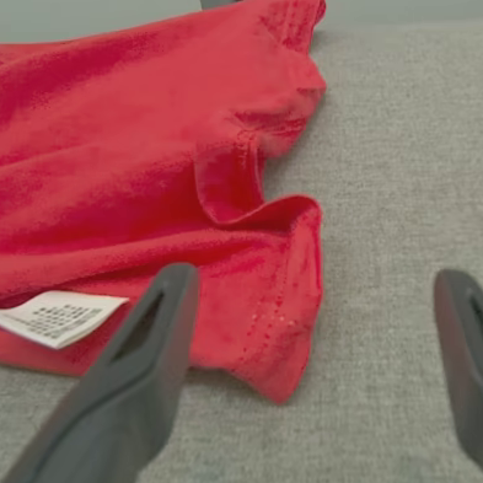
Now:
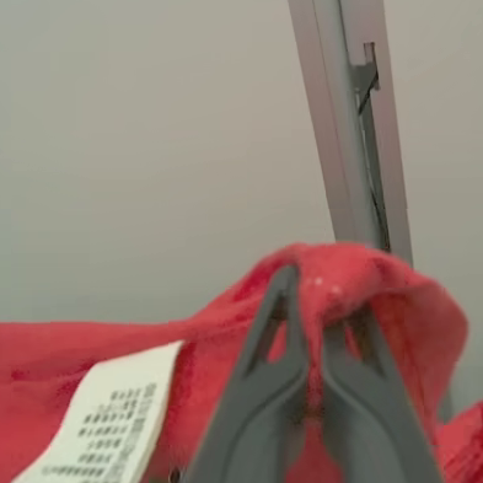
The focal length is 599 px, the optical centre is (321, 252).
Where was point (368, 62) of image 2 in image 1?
out of view
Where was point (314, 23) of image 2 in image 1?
out of view
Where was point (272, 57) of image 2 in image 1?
out of view
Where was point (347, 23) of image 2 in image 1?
out of view
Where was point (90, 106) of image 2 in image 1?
out of view
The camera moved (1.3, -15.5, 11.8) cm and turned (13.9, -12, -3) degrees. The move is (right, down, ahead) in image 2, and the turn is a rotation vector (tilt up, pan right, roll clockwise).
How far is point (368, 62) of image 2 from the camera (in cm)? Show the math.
Match in image 1: out of view, so can't triangulate
Depth ≈ 44.2 cm
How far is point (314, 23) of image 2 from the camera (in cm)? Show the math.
Match in image 1: out of view, so can't triangulate
Depth ≈ 44.1 cm
